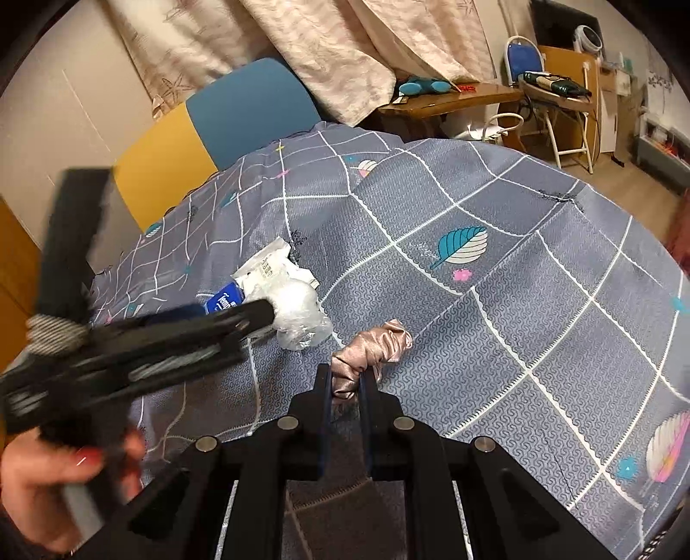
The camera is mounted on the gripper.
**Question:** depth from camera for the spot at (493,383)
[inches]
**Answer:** Around 6.5 in.

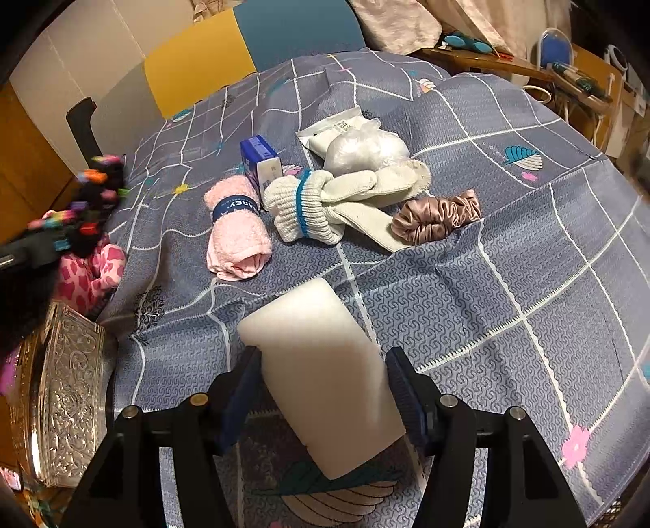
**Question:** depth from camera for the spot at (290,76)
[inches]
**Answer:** Around 14.5 in.

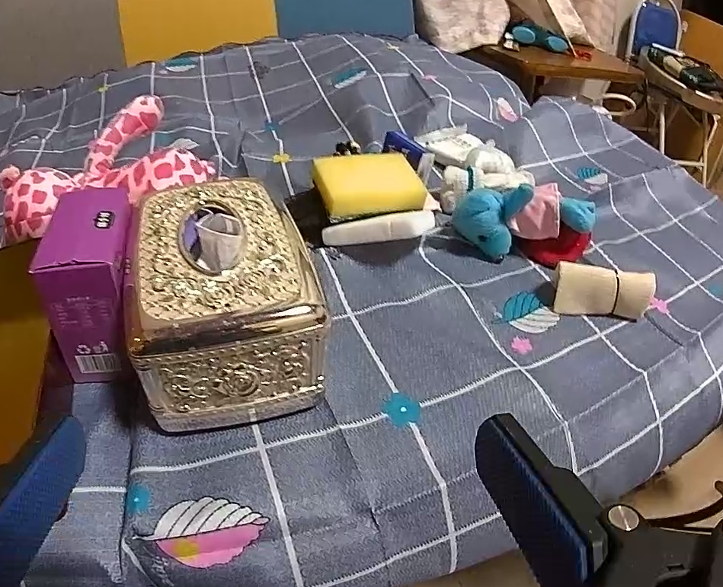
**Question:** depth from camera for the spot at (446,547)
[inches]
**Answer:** Around 11.2 in.

